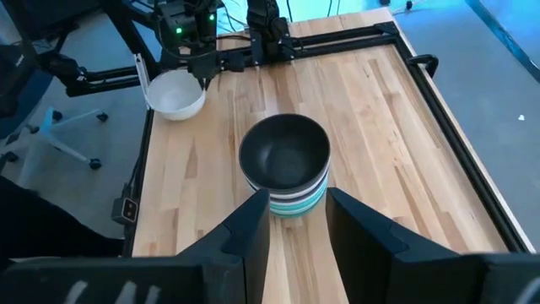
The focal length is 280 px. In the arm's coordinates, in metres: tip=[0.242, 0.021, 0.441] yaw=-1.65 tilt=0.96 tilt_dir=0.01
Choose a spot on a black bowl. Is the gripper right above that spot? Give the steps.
Black bowl: pixel (285, 143)
Spot straight below the gripper: below the picture
Error right in the picture ≈ -0.030 m
Error up in the picture ≈ 0.262 m
Picture right, in the arm's axes = (cos(yaw), sin(yaw)) = (cos(-1.65), sin(-1.65)) = (-0.079, -0.997)
Picture up, in the arm's axes = (-sin(yaw), cos(yaw)) = (0.997, -0.079)
Move = error right × picture right + error up × picture up = -0.030 × (-0.079, -0.997) + 0.262 × (0.997, -0.079) = (0.264, 0.009) m
Goal = tip + move = (0.242, 0.021) + (0.264, 0.009) = (0.506, 0.030) m
Distance to move = √(0.264² + 0.009²) = 0.264 m
Lined up (within 0.02 m)? 0.264 ≥ 0.02, so no
